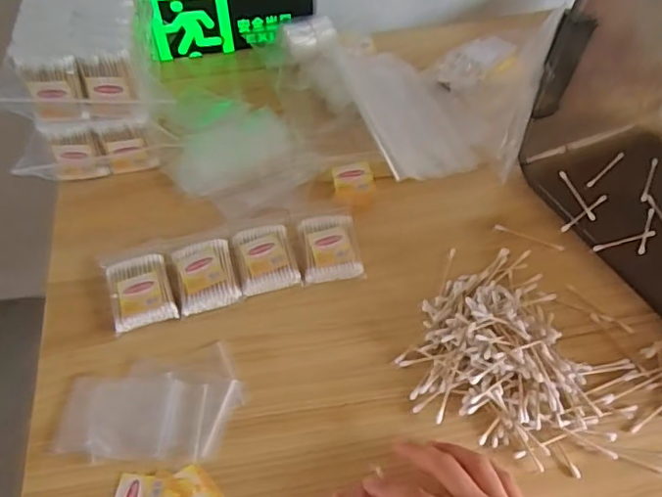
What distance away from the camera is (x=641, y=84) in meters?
0.67

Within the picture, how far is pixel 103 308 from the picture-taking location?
561mm

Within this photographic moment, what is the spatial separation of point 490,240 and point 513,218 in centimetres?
3.8

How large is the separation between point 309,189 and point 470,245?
0.590 feet

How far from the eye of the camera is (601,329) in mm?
528

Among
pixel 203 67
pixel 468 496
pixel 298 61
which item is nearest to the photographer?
pixel 468 496

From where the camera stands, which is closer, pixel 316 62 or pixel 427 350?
pixel 427 350

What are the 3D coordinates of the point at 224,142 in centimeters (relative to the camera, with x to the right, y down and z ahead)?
(-12.1, -12.1, 65.5)

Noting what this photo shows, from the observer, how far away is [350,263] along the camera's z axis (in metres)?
0.56

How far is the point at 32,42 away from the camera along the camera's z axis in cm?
55.4

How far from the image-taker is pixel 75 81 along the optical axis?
56.8 cm

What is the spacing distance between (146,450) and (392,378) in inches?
8.52

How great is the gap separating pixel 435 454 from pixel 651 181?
40.3 centimetres

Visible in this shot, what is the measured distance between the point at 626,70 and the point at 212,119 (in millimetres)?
492

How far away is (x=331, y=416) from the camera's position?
49.1cm

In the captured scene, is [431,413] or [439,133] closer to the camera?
[431,413]

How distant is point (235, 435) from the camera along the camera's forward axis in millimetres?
482

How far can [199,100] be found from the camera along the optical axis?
0.72 metres

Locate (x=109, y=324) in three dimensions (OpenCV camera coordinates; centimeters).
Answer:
(-21.3, 7.3, 55.1)

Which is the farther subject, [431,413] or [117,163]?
[117,163]

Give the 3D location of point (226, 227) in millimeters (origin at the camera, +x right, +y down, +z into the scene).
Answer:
(-109, -22, 601)

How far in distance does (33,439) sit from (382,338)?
0.31 m

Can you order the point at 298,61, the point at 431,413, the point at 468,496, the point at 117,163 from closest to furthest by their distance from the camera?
the point at 468,496 → the point at 431,413 → the point at 117,163 → the point at 298,61
